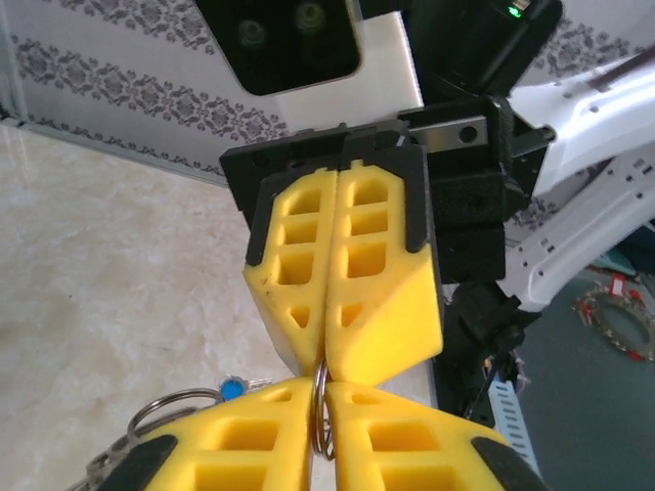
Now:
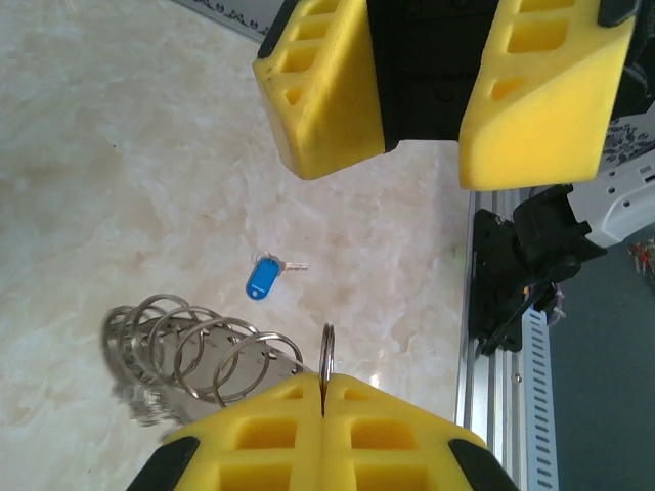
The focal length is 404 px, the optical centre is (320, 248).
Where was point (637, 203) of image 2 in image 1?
[548, 271]
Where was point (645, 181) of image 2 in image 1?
[547, 252]
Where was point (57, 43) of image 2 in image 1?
[14, 211]
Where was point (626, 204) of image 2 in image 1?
[540, 273]
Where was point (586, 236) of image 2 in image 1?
[519, 308]
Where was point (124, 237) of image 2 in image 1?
[83, 385]
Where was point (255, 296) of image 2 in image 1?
hidden
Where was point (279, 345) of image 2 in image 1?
hidden
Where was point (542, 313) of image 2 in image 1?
[508, 383]
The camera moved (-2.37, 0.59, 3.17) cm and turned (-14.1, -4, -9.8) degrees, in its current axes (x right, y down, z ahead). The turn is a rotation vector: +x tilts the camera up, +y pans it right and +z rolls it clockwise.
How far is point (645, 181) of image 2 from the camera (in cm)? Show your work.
In image 1: (547, 252)
Lens distortion: small
Corrected for the turn = (547, 252) rotated by (14.1, 4, 9.8) degrees = (594, 193)
Parallax in x = 594 - 645 = -51 px
Pixels from centre = 594 - 320 = 274 px
Depth = (focal length * move right - pixels from centre * move ahead) / parallax = (404 * (-2.37) - 274 * 3.17) / (-51) = (-957.48 - 868.58) / (-51) = -1826.06 / (-51) = 35.8 cm
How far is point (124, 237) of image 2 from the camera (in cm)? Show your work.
In image 1: (83, 385)
Lens distortion: small
Corrected for the turn = (83, 385) rotated by (14.1, 4, 9.8) degrees = (117, 242)
Parallax in x = 117 - 124 = -7 px, too small to triangulate
Estimated depth: about 39.3 cm
